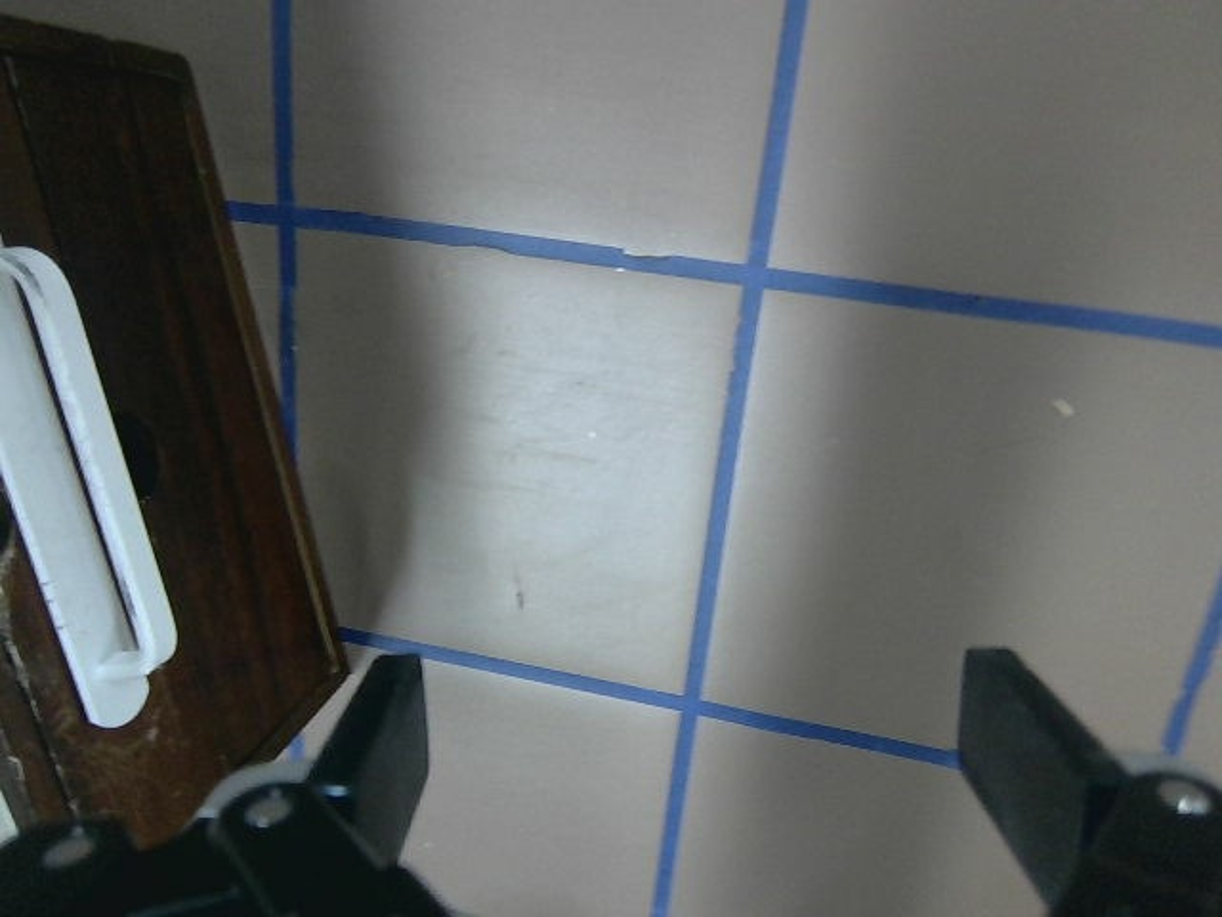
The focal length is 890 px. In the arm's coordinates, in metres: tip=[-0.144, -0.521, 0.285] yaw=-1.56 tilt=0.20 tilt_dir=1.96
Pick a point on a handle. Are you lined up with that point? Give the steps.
Handle: at (104, 591)
Where the gripper would land: (775, 372)
Error right in the image ~ -0.248 m
Error up in the image ~ -0.062 m
Image right, in the arm's axes = (cos(yaw), sin(yaw)) = (cos(-1.56), sin(-1.56)) = (0.011, -1.000)
Image up, in the arm's axes = (-sin(yaw), cos(yaw)) = (1.000, 0.011)
Move = error right * image right + error up * image up = -0.248 * (0.011, -1.000) + (-0.062) * (1.000, 0.011) = (-0.065, 0.247) m
Target = tip + move = (-0.144, -0.521) + (-0.065, 0.247) = (-0.209, -0.274) m
Distance to move = sqrt((-0.065)**2 + 0.247**2) = 0.255 m
Lined up (within 0.02 m)? 0.255 >= 0.02, so no
